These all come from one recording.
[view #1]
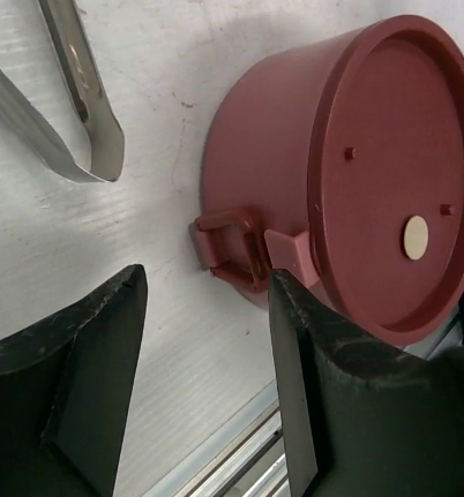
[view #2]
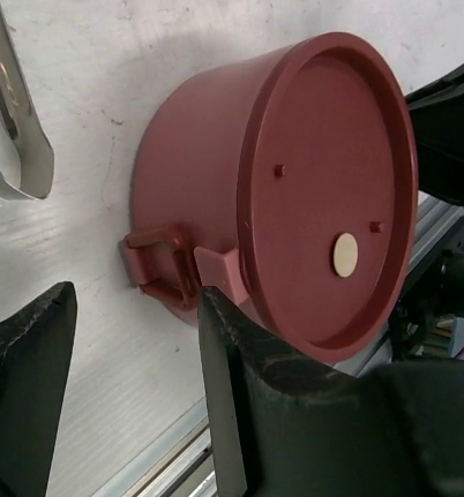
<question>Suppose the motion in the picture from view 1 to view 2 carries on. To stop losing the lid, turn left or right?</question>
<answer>left</answer>
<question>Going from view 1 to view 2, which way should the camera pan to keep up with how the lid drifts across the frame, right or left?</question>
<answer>left</answer>
